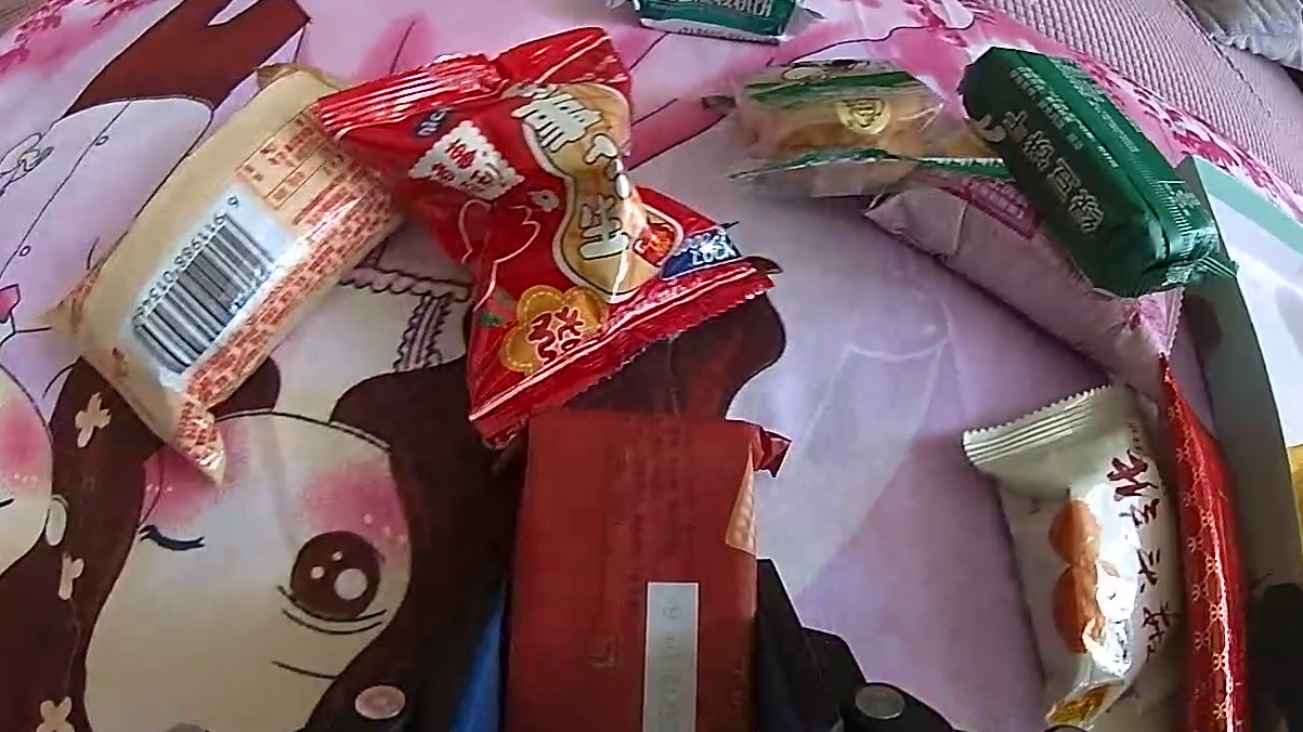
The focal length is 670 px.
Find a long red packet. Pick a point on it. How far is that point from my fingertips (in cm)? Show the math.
Where the fingertips would meet: at (617, 583), depth ≈ 13.1 cm
Long red packet: at (630, 619), depth ≈ 10.0 cm
Ahead = object depth − fingertip depth = 10.0 − 13.1 = -3.1 cm
Right of the fingertips ≈ 0.2 cm
Down from the fingertips ≈ -0.2 cm
Distance = √(ahead² + right² + down²) = √((-3.1)² + 0.2² + (-0.2)²) = 3.1 cm
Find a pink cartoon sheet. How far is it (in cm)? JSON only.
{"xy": [107, 604], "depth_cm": 11.3}
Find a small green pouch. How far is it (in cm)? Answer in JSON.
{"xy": [1106, 194], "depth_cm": 11.6}
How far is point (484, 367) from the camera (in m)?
0.125
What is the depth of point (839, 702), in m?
0.080
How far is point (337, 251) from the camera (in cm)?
13.0
